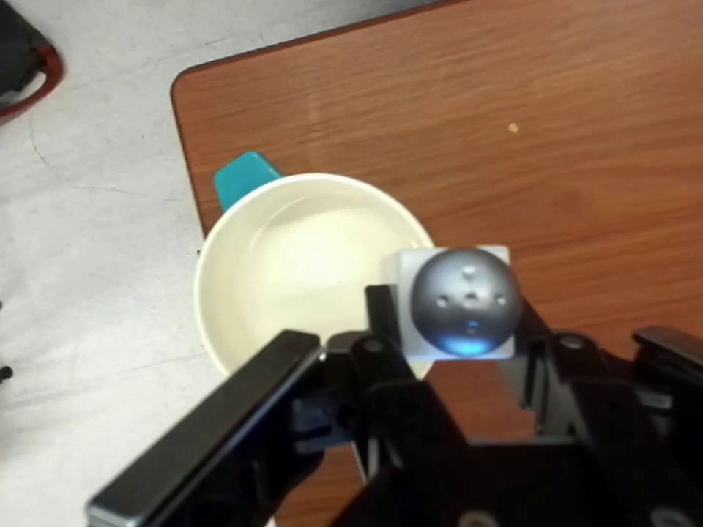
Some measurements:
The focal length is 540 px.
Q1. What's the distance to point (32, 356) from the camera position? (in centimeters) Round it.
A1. 112 cm

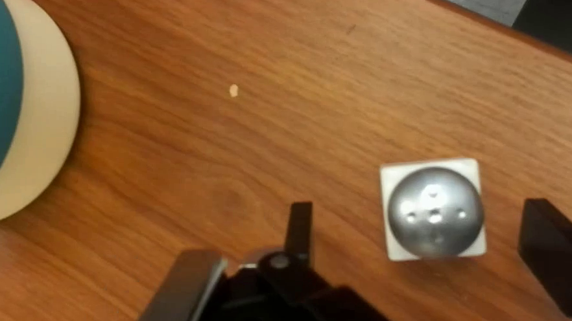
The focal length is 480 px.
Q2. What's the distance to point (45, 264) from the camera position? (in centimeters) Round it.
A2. 25 cm

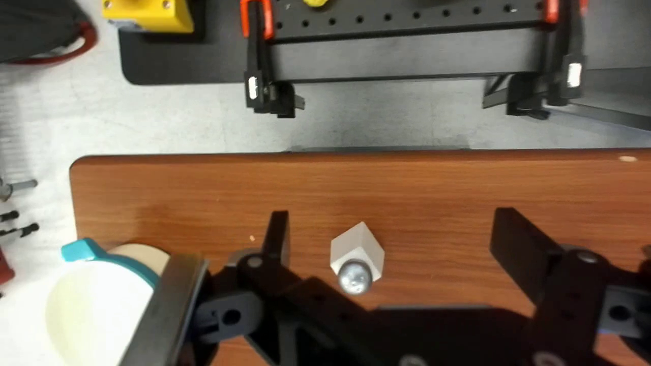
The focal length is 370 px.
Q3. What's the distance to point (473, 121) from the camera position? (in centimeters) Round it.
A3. 100 cm

